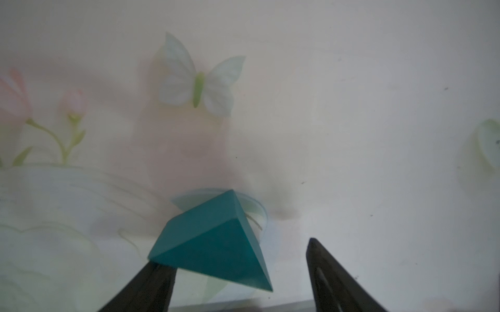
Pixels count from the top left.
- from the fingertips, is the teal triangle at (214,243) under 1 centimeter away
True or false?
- False.
